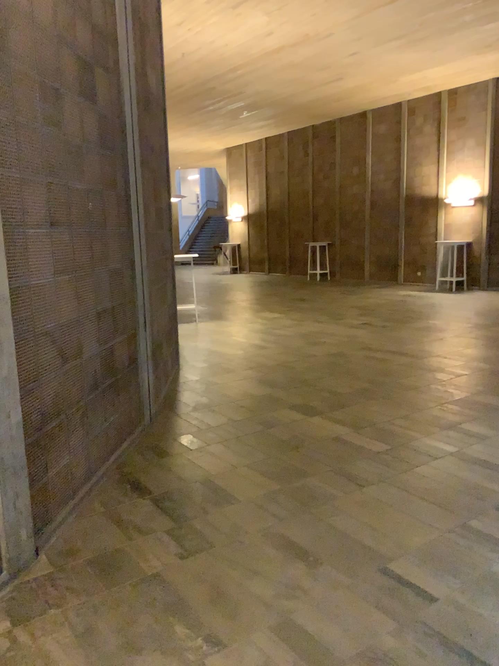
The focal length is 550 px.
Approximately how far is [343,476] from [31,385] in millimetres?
1939

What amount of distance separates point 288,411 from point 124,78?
289cm

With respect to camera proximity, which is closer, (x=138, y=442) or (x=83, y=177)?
(x=83, y=177)

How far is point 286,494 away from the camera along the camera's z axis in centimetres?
325

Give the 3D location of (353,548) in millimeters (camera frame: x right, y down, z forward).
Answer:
(508, 1078, 2670)

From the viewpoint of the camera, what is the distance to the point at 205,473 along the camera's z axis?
3553mm

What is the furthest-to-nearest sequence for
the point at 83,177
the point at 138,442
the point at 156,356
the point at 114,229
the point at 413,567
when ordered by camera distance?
the point at 156,356 → the point at 138,442 → the point at 114,229 → the point at 83,177 → the point at 413,567

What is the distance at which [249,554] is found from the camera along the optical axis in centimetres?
265

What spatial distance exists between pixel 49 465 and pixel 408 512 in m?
1.91

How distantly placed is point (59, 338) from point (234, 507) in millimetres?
1339

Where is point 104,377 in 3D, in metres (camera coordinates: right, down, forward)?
(-0.93, 0.33, 3.56)

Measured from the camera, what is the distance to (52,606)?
7.59 feet

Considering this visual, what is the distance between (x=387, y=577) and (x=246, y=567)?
2.07 ft

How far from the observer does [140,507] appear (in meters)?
3.12

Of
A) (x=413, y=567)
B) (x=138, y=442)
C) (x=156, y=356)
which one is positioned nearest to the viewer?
(x=413, y=567)

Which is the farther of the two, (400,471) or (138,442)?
(138,442)

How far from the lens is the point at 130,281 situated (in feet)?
13.4

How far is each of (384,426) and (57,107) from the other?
3144 millimetres

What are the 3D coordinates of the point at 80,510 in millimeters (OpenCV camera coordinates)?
(-940, 1030, 3092)

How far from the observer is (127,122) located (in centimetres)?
404

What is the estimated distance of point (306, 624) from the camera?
2178 millimetres

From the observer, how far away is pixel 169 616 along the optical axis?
2236 millimetres

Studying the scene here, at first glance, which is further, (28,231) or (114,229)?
(114,229)
